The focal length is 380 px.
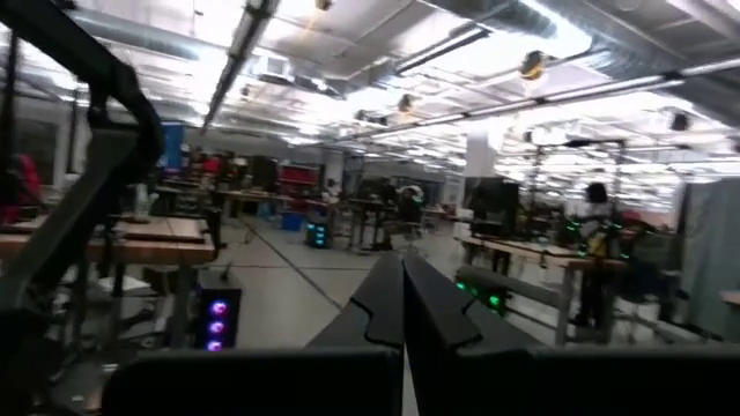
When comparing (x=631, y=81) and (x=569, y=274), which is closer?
(x=569, y=274)

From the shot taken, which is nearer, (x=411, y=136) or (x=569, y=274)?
(x=569, y=274)

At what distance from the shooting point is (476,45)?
400.3 centimetres

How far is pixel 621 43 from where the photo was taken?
3146 mm

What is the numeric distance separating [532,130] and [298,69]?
3.269m

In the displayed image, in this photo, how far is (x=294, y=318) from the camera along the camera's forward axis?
3.117 metres

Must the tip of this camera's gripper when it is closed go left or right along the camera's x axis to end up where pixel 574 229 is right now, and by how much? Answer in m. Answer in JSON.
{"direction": "right", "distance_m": 1.770}

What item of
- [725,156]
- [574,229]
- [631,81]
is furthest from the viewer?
[725,156]

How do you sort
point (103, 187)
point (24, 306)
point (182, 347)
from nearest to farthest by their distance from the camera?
1. point (24, 306)
2. point (103, 187)
3. point (182, 347)

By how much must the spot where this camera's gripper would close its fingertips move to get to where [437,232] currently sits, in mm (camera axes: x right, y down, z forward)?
(1029, 405, 5516)

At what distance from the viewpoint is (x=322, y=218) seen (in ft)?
19.042

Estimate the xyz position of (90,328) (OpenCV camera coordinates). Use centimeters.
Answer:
(-164.0, 73.5, 219.8)

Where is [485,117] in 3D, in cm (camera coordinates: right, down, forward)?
(162.8, -121.7, 522.1)

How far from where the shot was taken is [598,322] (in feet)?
10.023

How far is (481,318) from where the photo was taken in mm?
67

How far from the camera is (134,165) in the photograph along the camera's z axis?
0.482 metres

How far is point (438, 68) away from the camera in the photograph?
4.798 meters

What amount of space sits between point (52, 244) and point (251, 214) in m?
5.622

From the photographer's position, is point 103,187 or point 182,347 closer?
point 103,187

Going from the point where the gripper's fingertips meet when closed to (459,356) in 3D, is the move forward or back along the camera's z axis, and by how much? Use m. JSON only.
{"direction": "back", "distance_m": 0.051}

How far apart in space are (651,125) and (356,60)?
382.1cm

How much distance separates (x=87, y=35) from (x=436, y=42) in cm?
434.9

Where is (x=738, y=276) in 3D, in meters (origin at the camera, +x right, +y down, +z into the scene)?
(3.368, 0.659, 3.394)

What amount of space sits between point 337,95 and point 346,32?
3.559ft

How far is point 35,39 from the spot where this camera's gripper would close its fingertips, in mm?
467

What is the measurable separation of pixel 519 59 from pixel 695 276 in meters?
2.861

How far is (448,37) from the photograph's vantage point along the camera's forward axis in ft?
12.871
